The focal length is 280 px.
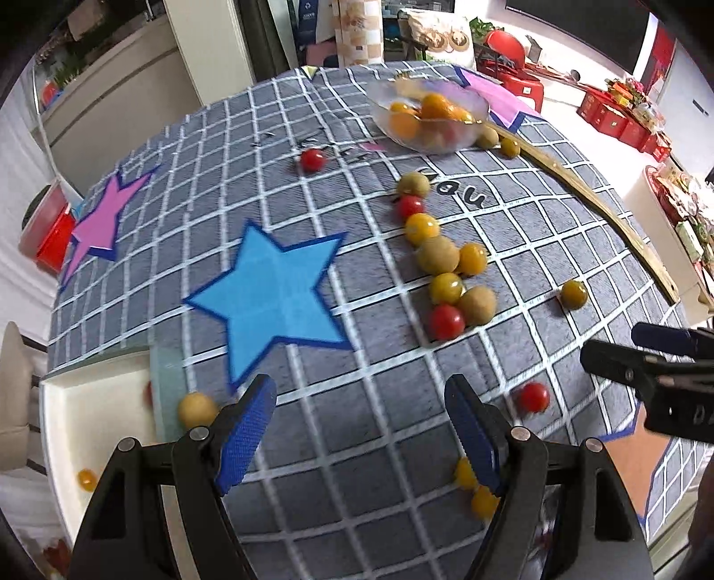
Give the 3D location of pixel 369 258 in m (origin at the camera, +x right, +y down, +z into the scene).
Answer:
(0.007, -0.032, 0.190)

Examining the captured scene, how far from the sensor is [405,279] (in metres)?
0.182

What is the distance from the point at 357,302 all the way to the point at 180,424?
14.3 cm

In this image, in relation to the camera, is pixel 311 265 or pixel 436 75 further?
pixel 436 75

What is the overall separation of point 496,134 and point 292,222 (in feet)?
0.754

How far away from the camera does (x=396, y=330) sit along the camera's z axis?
0.168 meters

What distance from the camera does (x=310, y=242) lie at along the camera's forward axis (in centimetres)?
19.8

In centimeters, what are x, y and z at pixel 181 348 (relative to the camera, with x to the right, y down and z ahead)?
(-13.0, 3.2, 16.9)

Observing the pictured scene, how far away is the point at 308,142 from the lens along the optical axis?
0.244 m

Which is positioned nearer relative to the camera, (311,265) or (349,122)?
(311,265)

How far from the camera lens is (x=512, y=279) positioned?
0.585 feet

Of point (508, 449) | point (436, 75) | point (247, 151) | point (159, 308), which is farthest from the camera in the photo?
point (436, 75)

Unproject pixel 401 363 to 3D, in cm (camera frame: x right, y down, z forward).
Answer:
(2.5, 3.5, 16.0)

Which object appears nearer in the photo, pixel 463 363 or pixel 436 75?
pixel 463 363

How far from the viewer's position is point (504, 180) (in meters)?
0.218

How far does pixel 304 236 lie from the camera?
0.200 metres

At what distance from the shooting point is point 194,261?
0.199 meters

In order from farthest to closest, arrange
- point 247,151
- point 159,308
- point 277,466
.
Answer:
point 247,151, point 159,308, point 277,466

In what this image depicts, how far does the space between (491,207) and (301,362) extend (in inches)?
7.68

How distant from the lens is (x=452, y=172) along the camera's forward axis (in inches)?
8.75

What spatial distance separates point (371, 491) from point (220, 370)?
0.121m

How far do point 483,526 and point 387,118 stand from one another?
31.9 cm

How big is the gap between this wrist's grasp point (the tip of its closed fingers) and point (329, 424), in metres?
0.042

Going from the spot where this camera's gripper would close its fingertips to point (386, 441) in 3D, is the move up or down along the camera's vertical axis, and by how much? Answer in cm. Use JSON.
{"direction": "down", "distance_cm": 4.3}

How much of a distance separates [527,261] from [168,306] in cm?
28.7

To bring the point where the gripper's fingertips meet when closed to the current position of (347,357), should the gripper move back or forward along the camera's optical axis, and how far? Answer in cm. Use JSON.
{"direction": "forward", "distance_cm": 3.3}

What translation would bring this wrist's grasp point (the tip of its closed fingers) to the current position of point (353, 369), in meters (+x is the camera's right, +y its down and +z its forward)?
(-0.004, 0.004, 0.030)
